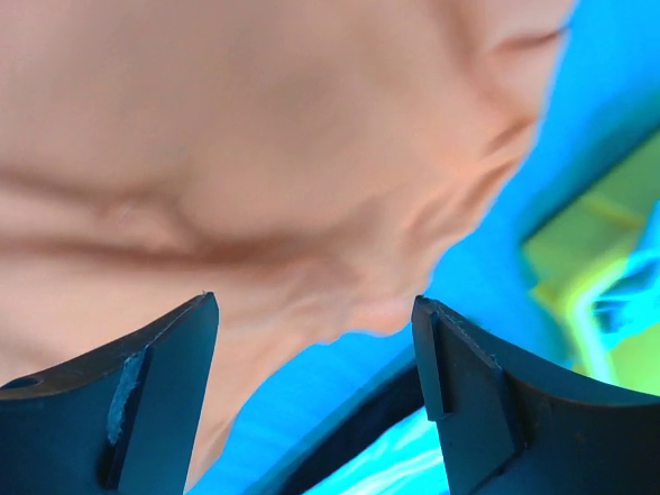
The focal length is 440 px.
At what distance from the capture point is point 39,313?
0.187 meters

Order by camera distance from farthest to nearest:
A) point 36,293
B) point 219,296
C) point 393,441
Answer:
point 393,441 → point 219,296 → point 36,293

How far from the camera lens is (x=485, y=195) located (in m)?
0.259

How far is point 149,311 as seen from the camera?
209mm

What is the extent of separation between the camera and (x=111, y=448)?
75mm

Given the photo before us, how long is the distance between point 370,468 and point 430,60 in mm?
250

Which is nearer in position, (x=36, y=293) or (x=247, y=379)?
(x=36, y=293)

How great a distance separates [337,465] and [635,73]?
0.312m

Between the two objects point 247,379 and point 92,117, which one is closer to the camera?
point 92,117

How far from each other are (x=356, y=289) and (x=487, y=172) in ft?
0.329

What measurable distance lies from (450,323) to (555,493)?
0.170ft

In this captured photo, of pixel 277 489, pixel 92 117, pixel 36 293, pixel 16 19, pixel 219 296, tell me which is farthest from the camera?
pixel 277 489

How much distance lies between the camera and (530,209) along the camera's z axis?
11.08 inches

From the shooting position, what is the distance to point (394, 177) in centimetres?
22.7

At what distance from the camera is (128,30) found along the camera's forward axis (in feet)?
0.489

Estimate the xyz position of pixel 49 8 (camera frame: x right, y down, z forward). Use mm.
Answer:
(-89, -76, 138)

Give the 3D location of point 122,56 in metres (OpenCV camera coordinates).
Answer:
(-0.072, -0.067, 0.152)

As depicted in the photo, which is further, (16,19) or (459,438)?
(16,19)

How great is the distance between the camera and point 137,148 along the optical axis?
17.0 centimetres

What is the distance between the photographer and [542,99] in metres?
0.239

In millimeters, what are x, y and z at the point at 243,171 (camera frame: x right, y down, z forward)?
(-38, -33, 192)

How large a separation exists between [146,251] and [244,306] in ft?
0.197

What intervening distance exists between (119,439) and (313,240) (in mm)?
156
